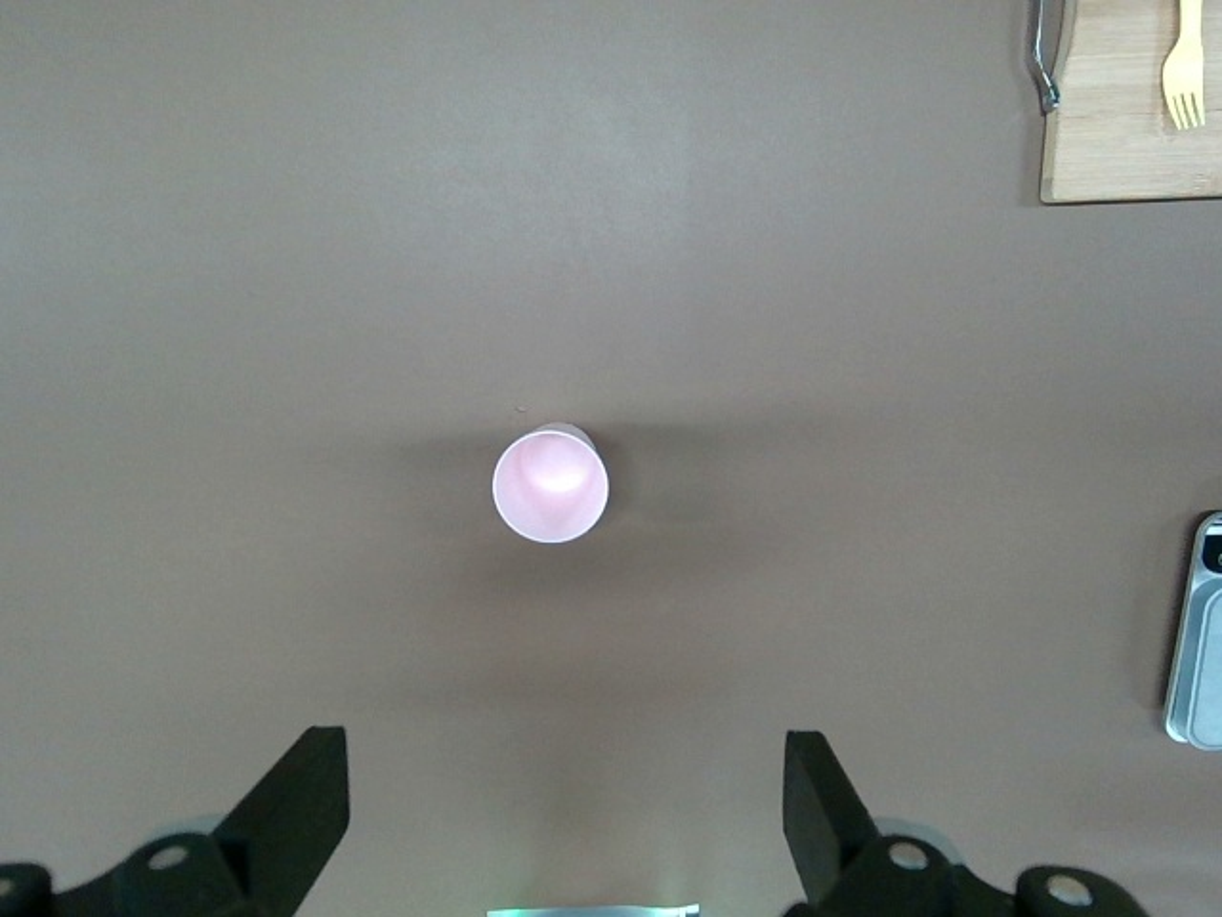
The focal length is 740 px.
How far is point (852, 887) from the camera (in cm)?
9.9
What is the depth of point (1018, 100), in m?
0.502
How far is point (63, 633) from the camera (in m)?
0.597
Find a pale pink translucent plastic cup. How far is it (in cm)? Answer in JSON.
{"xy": [548, 478], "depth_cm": 55.3}
